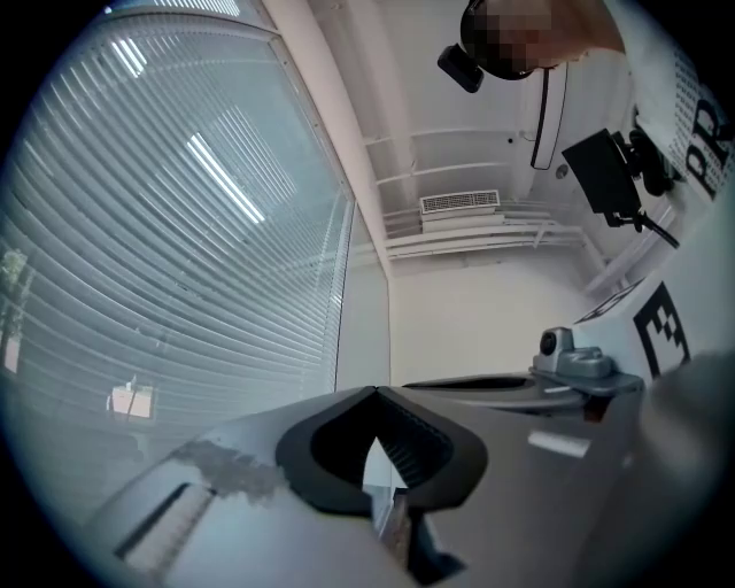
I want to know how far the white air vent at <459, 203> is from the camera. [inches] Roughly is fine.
~71 inches.

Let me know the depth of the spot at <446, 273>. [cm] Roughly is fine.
~237 centimetres.

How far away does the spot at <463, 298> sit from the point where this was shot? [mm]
~2165 millimetres.

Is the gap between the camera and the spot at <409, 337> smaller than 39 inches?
No.

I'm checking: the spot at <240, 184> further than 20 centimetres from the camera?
Yes.

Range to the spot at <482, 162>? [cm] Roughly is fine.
~173 centimetres.

